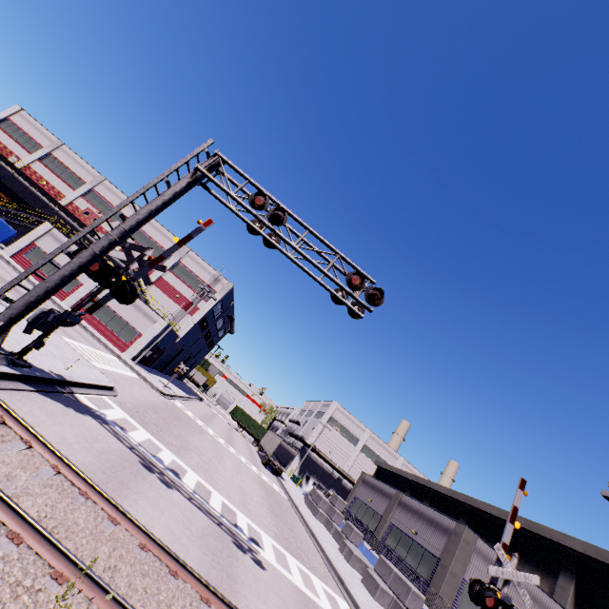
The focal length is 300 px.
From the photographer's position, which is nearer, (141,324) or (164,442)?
(164,442)

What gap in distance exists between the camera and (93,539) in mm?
5320

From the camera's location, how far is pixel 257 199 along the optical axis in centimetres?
1007

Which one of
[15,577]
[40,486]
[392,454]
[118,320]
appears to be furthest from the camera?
[392,454]

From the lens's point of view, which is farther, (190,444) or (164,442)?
(190,444)

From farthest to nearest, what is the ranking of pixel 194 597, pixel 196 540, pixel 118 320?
pixel 118 320, pixel 196 540, pixel 194 597

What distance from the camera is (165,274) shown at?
1635 inches

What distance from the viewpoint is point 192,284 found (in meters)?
42.1

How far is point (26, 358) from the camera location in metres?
10.0

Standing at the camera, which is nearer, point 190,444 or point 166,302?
point 190,444

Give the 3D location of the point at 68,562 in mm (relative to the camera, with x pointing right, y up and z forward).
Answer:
(-3316, -3622, 4270)

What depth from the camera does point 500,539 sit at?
84.6 ft

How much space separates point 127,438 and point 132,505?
4486 millimetres

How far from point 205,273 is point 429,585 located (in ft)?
128

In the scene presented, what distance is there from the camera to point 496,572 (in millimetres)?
10094

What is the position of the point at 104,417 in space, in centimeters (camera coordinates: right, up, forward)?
(-759, -427, 1153)

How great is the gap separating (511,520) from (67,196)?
181 ft

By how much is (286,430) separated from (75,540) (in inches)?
2973

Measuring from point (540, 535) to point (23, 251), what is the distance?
52.4 m

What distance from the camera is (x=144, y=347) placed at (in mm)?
30812

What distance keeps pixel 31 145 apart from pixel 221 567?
58338 mm

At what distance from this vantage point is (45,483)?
5.59 m

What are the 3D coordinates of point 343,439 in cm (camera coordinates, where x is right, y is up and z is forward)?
(706, -2465, 5575)
